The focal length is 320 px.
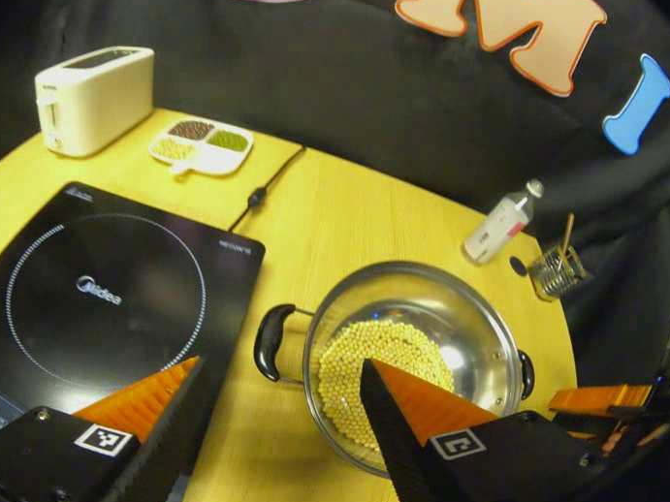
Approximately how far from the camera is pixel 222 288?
10.64 inches

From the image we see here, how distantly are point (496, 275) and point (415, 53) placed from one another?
0.462 metres

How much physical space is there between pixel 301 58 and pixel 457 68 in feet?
0.841

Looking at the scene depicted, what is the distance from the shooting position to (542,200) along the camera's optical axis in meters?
0.560

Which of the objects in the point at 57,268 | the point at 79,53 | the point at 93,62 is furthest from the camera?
the point at 79,53

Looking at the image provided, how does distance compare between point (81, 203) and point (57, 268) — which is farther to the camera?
point (81, 203)

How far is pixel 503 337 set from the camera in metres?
0.325

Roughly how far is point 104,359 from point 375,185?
1.688ft

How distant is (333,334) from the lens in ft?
1.046

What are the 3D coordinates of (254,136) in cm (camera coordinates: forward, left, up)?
(53.1, 14.6, 24.5)

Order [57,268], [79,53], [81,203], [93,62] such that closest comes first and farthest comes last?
[57,268] < [81,203] < [93,62] < [79,53]

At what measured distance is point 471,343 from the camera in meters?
0.347

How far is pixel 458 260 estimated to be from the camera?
522mm

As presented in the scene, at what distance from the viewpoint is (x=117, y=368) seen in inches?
7.23

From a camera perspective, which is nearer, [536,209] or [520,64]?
[520,64]

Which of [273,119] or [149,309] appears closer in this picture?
[149,309]

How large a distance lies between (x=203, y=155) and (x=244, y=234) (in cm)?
18.0

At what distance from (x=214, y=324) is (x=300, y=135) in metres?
0.433

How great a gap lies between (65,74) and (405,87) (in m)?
0.533

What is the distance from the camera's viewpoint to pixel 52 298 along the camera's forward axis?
0.185 meters

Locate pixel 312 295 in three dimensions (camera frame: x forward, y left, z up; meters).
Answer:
(0.370, 0.026, -0.061)

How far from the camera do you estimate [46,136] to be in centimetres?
29.1

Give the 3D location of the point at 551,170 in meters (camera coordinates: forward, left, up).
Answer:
(0.495, -0.446, 0.173)
